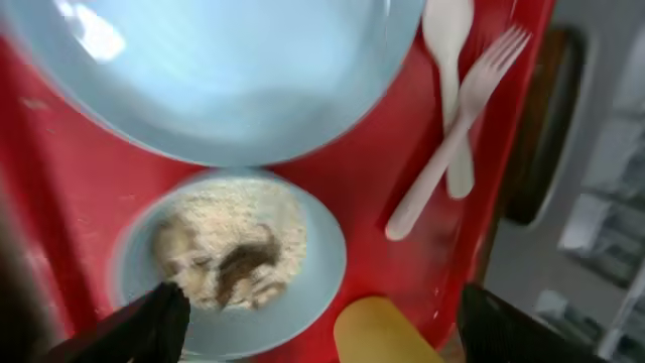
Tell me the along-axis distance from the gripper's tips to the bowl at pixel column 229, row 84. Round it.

The bowl at pixel column 229, row 84: 11 centimetres.

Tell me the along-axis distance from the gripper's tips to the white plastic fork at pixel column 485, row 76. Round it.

The white plastic fork: 15 centimetres.

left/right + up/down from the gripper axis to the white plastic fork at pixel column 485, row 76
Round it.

The gripper should go 11 centimetres right and 4 centimetres up.

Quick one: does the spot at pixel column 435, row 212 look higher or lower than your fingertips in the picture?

In the picture, the spot at pixel column 435, row 212 appears higher than the fingertips.

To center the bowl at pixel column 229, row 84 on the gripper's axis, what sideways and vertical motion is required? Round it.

Aligning the claw with the bowl at pixel column 229, row 84 in the gripper's frame takes 5 centimetres left and 4 centimetres up.

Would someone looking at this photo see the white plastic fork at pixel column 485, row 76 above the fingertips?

Yes.

